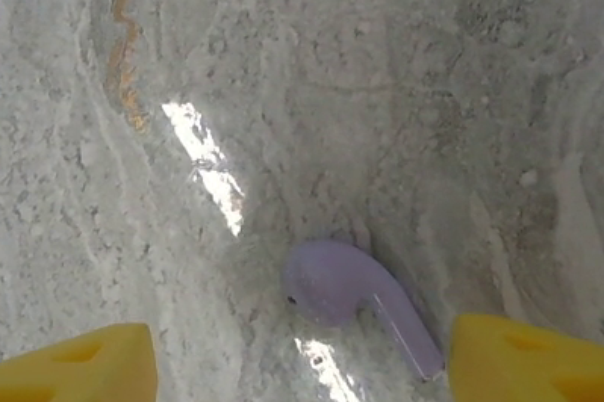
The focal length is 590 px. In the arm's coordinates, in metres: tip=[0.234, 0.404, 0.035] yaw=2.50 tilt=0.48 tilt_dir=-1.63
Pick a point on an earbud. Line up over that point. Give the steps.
Earbud: pixel (330, 278)
Going straight down, the gripper lands at: (320, 315)
Error right in the picture ≈ 0.003 m
Error up in the picture ≈ 0.008 m
Picture right, in the arm's axes = (cos(yaw), sin(yaw)) = (cos(2.50), sin(2.50)) = (-0.801, 0.598)
Picture up, in the arm's axes = (-sin(yaw), cos(yaw)) = (-0.598, -0.801)
Move = error right × picture right + error up × picture up = 0.003 × (-0.801, 0.598) + 0.008 × (-0.598, -0.801) = (-0.007, -0.005) m
Target = tip + move = (0.234, 0.404) + (-0.007, -0.005) = (0.227, 0.399) m
Distance to move = √((-0.007)² + (-0.005)²) = 0.009 m
Lined up already (within 0.02 m)? 0.009 < 0.02, so yes
